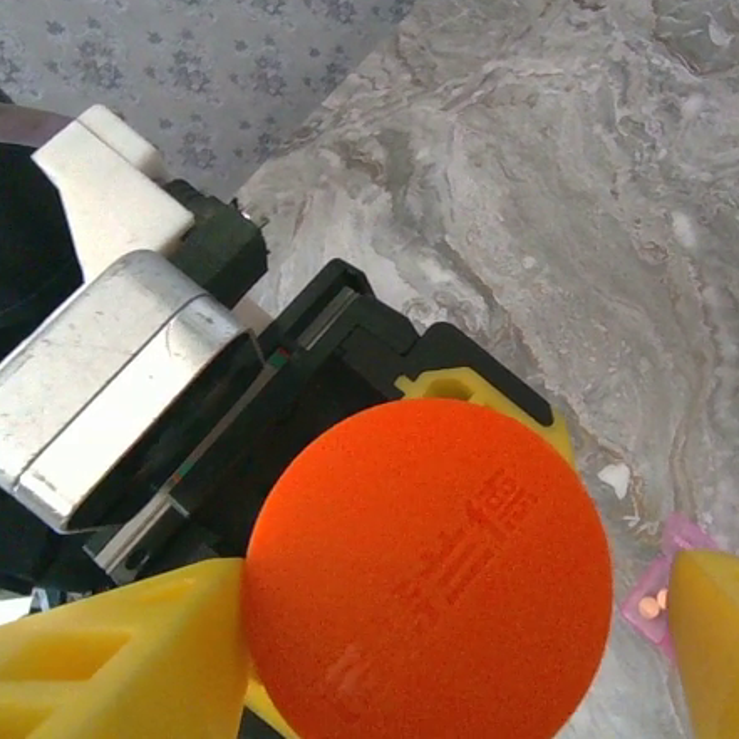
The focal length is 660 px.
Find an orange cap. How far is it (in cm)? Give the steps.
Location: (426, 589)
Edge pixels: (245, 568), (609, 568)
Span in pixels = 609 − 245 = 364 px
Actual span ≈ 4.9 cm
Distance from the camera = focal length × actual span ÷ span in pixels = 660 × 4.9 ÷ 364 = 8.9 cm
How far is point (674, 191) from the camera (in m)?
0.47
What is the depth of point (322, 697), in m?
0.08
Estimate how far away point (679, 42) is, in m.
0.53
